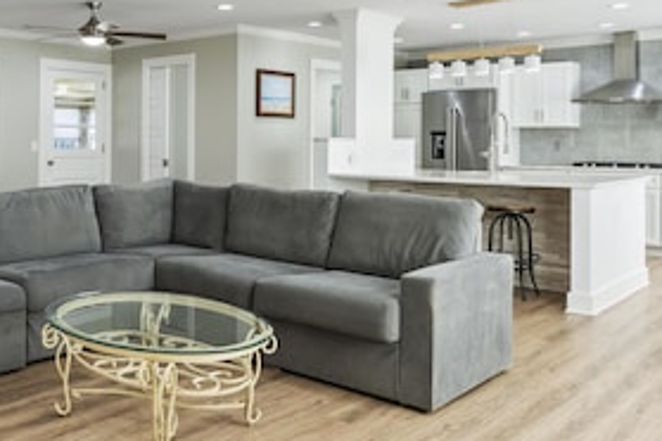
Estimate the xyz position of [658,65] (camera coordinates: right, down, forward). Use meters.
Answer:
(3.52, -1.72, 8.21)

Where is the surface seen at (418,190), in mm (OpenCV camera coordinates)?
(754, -286, 6618)

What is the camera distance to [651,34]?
321 inches

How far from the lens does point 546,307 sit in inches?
220

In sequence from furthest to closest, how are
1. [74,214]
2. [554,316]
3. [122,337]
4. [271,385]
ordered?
[554,316], [74,214], [271,385], [122,337]

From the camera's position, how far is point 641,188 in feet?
20.5

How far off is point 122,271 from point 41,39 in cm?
495

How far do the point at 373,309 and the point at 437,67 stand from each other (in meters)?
4.07

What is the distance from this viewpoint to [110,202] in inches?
185

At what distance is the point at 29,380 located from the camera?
11.7 ft

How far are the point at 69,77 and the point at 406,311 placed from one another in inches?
258

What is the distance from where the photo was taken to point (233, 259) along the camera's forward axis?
14.6ft

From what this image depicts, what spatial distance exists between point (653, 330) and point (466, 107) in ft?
14.3

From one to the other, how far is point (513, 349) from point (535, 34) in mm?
5218

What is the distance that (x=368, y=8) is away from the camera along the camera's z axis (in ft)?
22.0

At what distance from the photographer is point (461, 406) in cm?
348

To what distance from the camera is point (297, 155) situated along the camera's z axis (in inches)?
347

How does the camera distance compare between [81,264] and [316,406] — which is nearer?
[316,406]

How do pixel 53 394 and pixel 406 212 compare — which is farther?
pixel 406 212

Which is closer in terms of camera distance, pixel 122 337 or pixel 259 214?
pixel 122 337

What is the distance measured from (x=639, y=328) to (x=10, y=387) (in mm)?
3818

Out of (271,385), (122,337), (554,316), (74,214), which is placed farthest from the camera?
(554,316)

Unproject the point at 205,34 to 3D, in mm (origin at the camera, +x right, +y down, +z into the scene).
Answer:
(-1460, -2146, 8083)
